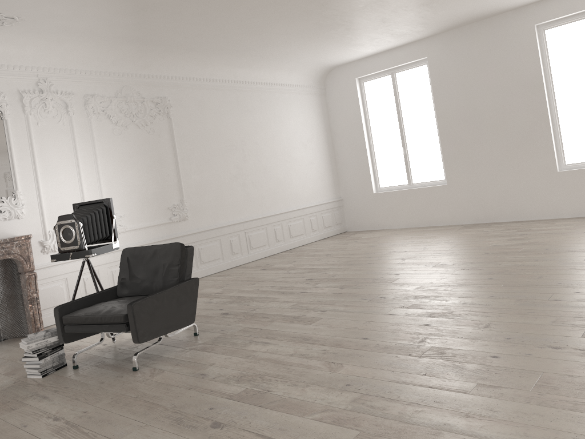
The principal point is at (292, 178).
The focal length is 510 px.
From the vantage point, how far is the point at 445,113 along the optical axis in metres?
10.1

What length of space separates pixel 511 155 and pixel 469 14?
8.80ft

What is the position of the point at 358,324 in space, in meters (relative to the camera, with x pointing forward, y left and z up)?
(4.64, -0.61, -1.33)

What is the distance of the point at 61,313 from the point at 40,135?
3.15 m

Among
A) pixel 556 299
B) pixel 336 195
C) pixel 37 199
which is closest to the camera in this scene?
pixel 556 299

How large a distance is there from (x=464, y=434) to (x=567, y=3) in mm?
8287

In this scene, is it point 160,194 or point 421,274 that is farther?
point 160,194

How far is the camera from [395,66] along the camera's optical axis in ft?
35.3

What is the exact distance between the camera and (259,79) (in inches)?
403

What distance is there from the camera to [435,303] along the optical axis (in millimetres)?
4928

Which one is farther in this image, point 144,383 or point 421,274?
point 421,274

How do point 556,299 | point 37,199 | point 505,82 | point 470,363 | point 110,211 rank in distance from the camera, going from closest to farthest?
point 470,363 < point 556,299 < point 110,211 < point 37,199 < point 505,82

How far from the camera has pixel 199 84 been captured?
29.7 ft

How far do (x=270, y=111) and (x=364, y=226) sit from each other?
347cm

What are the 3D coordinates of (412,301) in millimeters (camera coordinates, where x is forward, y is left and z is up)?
(5112, -1212, -1239)

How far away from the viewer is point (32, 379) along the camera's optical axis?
14.8ft

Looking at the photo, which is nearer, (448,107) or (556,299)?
(556,299)

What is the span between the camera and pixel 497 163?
9559mm

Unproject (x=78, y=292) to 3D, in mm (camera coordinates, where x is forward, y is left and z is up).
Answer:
(6968, 2952, -1562)

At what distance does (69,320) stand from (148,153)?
3957mm

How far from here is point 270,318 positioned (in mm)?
5304

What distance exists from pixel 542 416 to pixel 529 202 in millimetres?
7371

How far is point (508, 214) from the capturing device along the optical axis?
9518 millimetres
